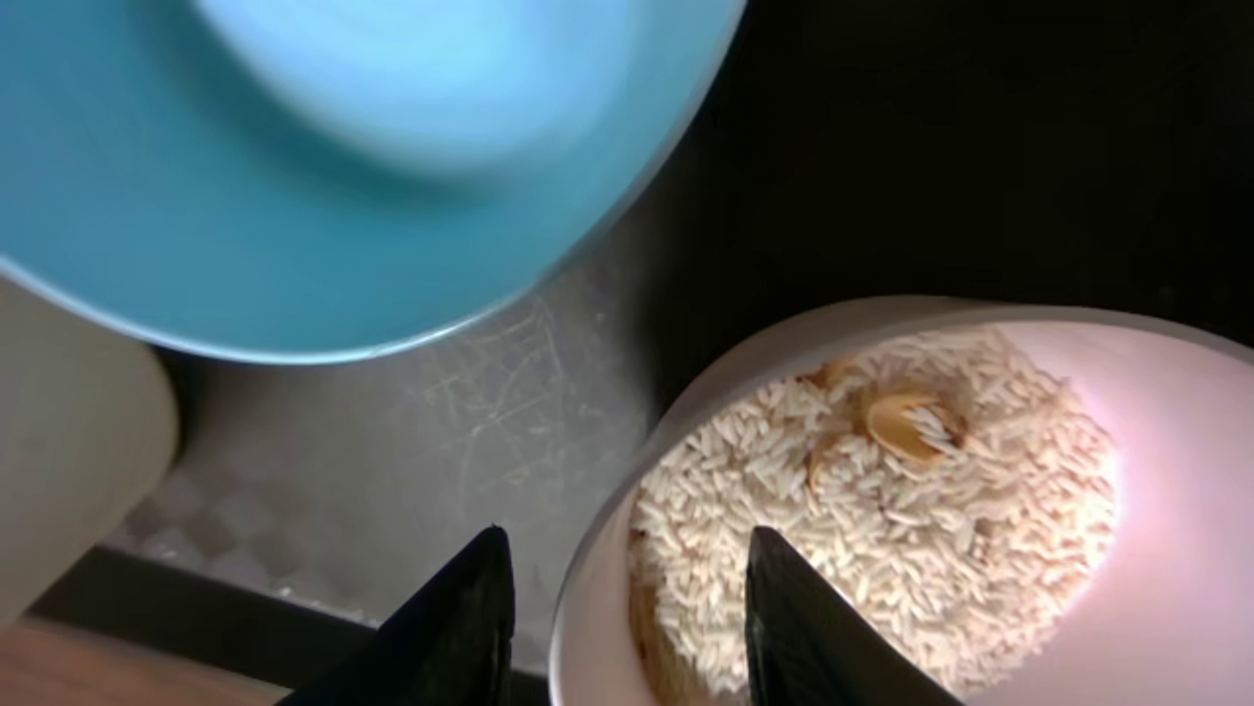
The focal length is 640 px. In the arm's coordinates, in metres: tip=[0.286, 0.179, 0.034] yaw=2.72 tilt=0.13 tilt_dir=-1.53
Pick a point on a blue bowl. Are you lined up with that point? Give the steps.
Blue bowl: pixel (202, 226)
Where the gripper would land: (633, 453)
Offset right in the picture ≈ -0.066 m
Offset up in the picture ≈ 0.050 m
Picture right, in the arm's axes = (cos(yaw), sin(yaw)) = (cos(2.72), sin(2.72)) = (-0.912, 0.409)
Picture up, in the arm's axes = (-sin(yaw), cos(yaw)) = (-0.409, -0.912)
Move = offset right * picture right + offset up * picture up = -0.066 * (-0.912, 0.409) + 0.050 * (-0.409, -0.912) = (0.040, -0.073) m
Target = tip + move = (0.286, 0.179) + (0.040, -0.073) = (0.326, 0.106) m
Length of the move = sqrt(0.040^2 + (-0.073)^2) = 0.083 m
Lined up (within 0.02 m)? 0.083 >= 0.02, so no
